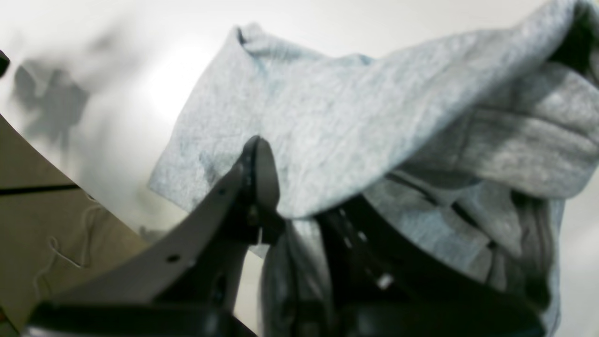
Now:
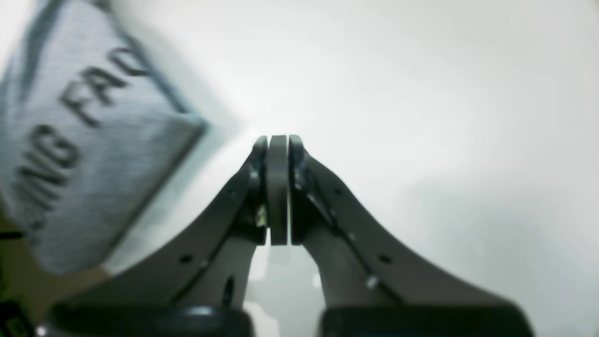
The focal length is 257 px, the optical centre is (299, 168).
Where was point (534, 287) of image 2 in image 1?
out of view
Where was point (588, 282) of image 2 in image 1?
out of view
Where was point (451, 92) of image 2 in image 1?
out of view
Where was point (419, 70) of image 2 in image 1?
out of view
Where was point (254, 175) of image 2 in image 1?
on the gripper
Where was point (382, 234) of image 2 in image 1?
on the gripper
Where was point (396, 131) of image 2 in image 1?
[592, 237]
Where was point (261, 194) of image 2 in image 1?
on the gripper
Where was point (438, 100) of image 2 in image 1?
out of view
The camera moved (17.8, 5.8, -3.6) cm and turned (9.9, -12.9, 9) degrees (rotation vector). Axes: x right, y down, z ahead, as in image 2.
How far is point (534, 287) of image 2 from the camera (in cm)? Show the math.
In image 1: out of view, so can't triangulate
Depth by eye ≈ 12.5 cm
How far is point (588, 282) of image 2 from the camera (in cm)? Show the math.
In image 1: out of view, so can't triangulate
Depth by eye ≈ 11.8 cm
